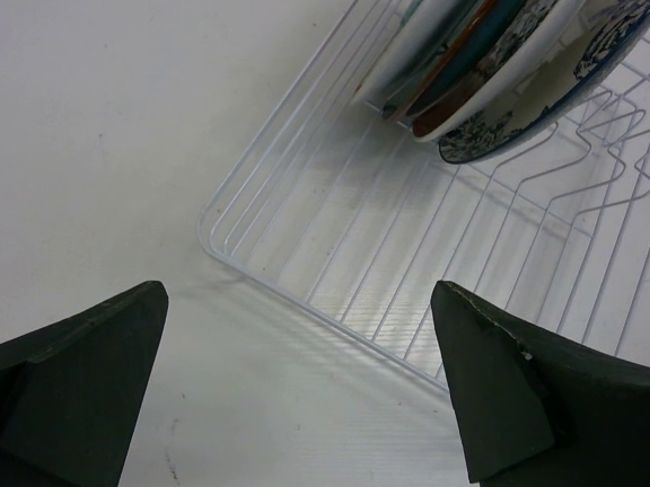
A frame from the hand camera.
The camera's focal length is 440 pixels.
- what is distance of pixel (593,396) to the camera
1. 11.2 centimetres
2. 19.5 centimetres
3. 33.9 centimetres
4. 6.5 centimetres
- 4
- what is distance of pixel (79,88) to the camera
1. 74.3 centimetres
2. 148.7 centimetres
3. 37.1 centimetres
- 3
- what is distance of pixel (435,171) to the camera
1. 27.9 centimetres
2. 60.6 centimetres
3. 41.1 centimetres
4. 19.0 centimetres
- 3
- what is distance of pixel (327,475) to the camera
1. 33.0 centimetres
2. 51.1 centimetres
- 1
- what is distance of pixel (456,206) to the camera
1. 40.6 centimetres
2. 21.4 centimetres
3. 77.4 centimetres
4. 147.3 centimetres
- 1
- what is distance of pixel (238,368) to the camera
1. 11.3 centimetres
2. 19.5 centimetres
3. 58.5 centimetres
4. 33.8 centimetres
- 4
- Compute the norm of the vector from pixel (79,88) to pixel (435,171).
1. 21.8 centimetres
2. 32.3 centimetres
- 2
- I want to know how far pixel (146,188) is from the camera.
1. 36.0 centimetres
2. 75.3 centimetres
3. 157.6 centimetres
- 1
